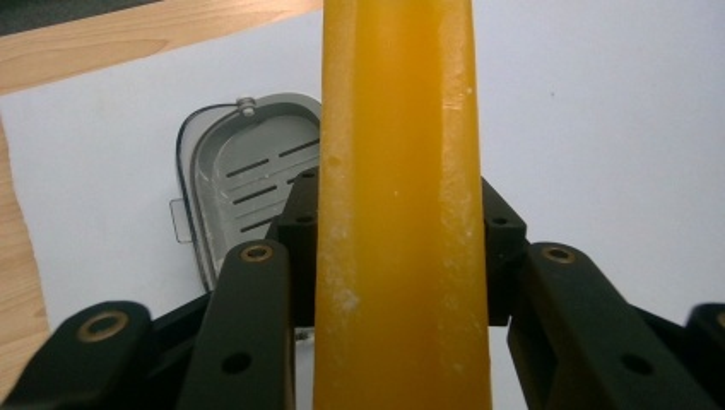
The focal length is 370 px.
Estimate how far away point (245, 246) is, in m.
0.08
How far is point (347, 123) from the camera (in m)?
0.08
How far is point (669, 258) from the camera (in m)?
0.25
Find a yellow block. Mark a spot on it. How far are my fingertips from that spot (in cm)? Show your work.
Where the fingertips would meet: pixel (379, 189), depth: about 10.8 cm
Yellow block: pixel (400, 320), depth: about 7.0 cm
Forward = object depth - fingertip depth = 7.0 - 10.8 = -3.8 cm
Right of the fingertips: about 0.3 cm
Down from the fingertips: about 2.6 cm
Distance = sqrt(forward^2 + right^2 + down^2) = sqrt((-3.8)^2 + 0.3^2 + 2.6^2) = 4.6 cm
